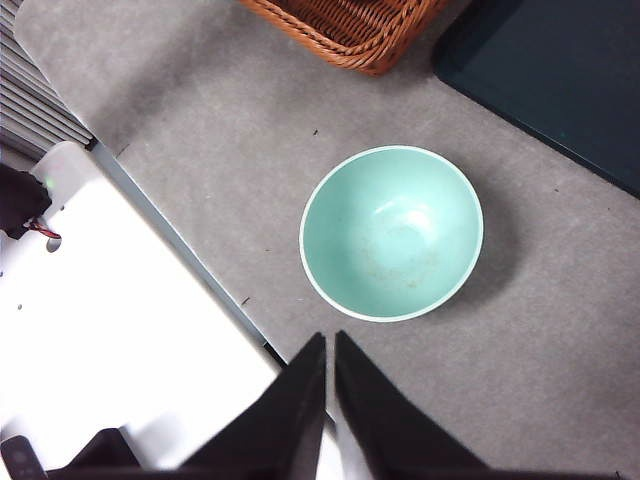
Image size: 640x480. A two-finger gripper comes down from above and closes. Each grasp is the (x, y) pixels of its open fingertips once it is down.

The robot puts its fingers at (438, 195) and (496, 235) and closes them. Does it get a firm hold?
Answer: No

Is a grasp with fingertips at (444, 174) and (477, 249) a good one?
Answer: No

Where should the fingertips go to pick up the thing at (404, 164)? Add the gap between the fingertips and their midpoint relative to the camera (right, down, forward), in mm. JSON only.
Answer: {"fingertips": [[426, 219], [481, 187]], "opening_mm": 43, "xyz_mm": [87, -24, 311]}

